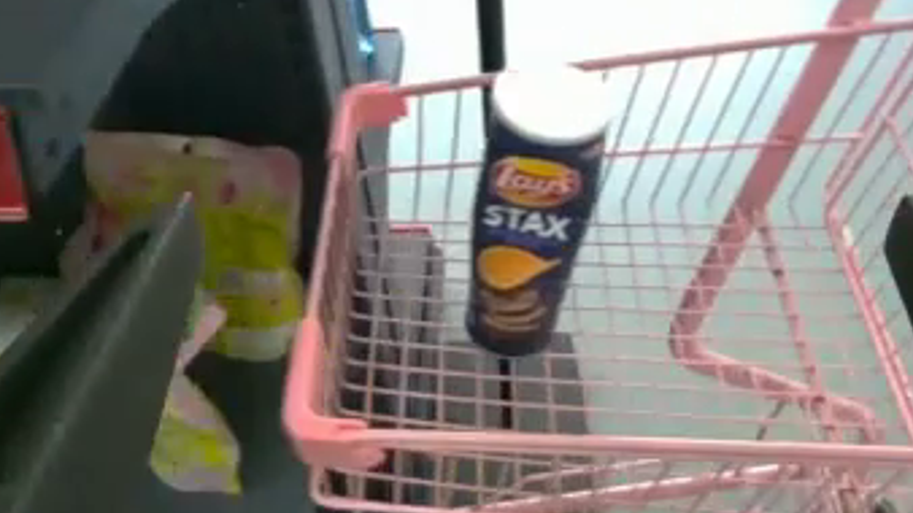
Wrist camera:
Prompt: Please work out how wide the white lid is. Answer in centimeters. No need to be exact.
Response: ~7 cm

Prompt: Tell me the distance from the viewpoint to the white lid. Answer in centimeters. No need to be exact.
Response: ~50 cm

